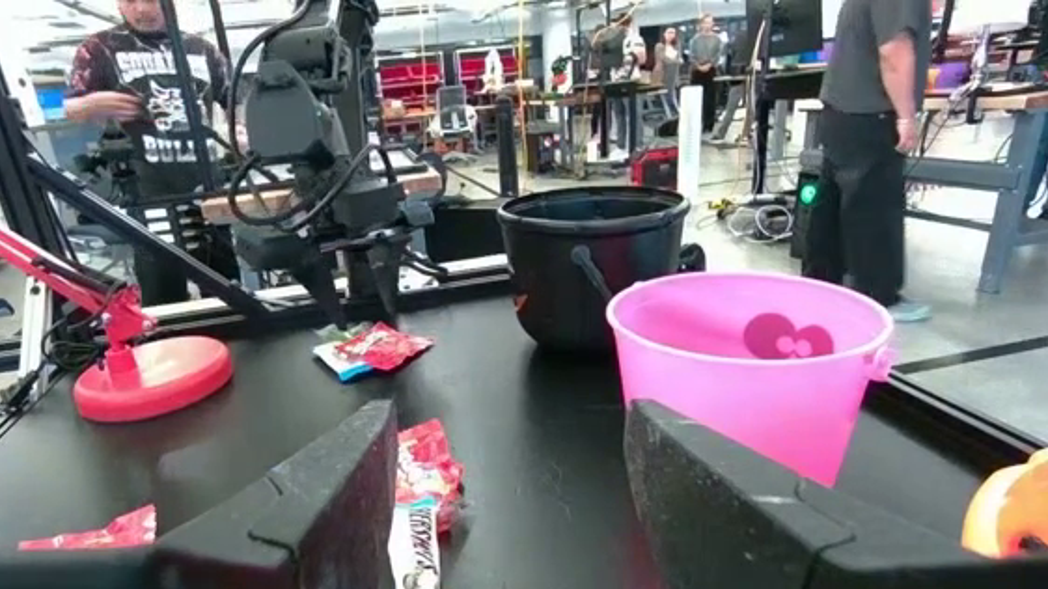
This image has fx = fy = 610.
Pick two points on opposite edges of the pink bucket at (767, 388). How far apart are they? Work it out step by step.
True size ≈ 14.0 cm
Opposite edges: (617, 296), (861, 397)
Size in pixels = √((861 - 617)² + (397 - 296)²) = 264 px
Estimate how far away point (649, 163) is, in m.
4.586
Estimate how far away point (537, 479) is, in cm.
40.5
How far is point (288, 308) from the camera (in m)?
0.742
